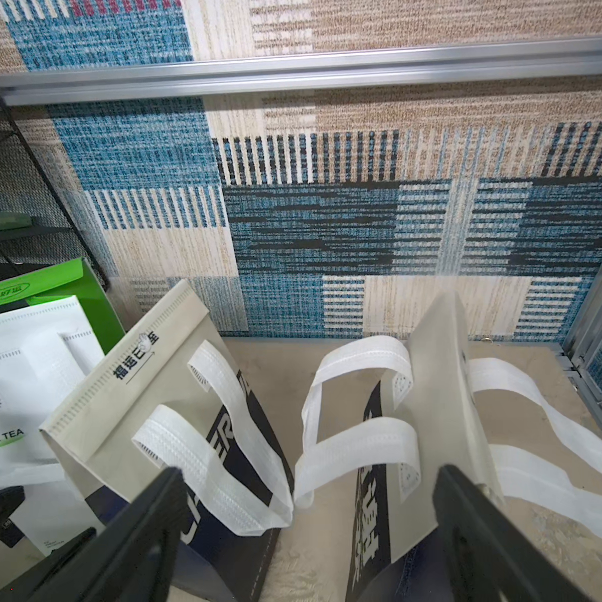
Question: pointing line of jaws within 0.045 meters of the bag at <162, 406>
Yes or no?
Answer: No.

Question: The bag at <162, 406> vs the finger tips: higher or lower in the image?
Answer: Higher.

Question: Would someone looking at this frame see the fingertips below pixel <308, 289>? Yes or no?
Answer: Yes.

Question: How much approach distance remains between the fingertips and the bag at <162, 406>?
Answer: 9.3 centimeters.

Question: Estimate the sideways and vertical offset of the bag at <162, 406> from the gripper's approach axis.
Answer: Left: 9.1 centimeters / down: 5.9 centimeters.

